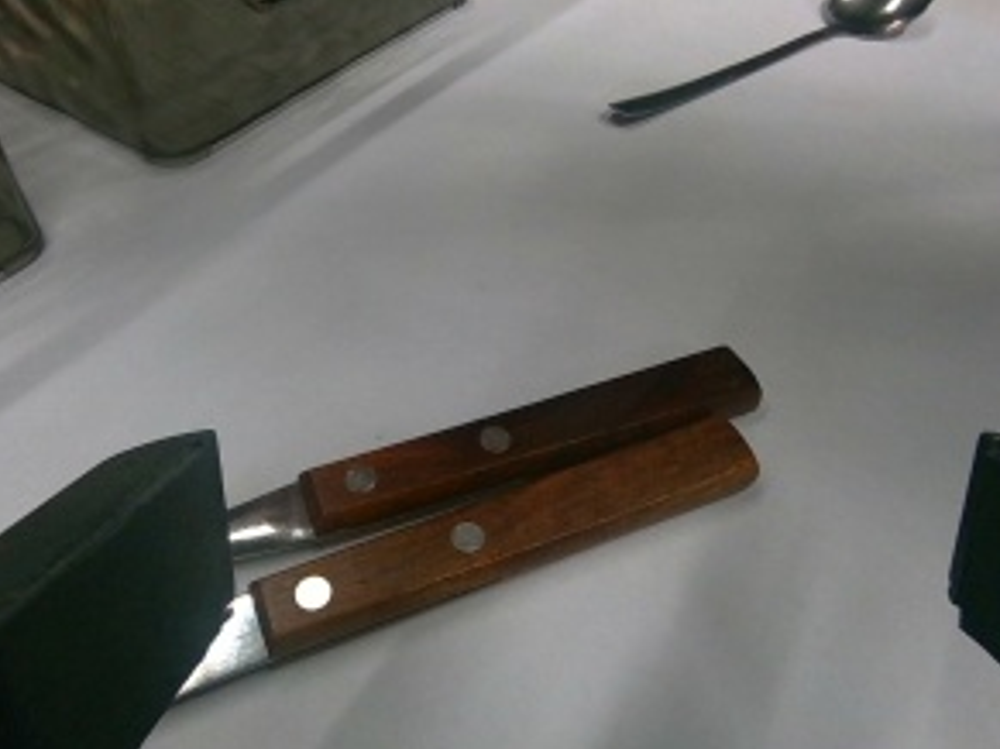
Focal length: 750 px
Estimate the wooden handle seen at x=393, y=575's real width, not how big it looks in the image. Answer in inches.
0.5
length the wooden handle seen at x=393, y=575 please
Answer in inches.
3.8
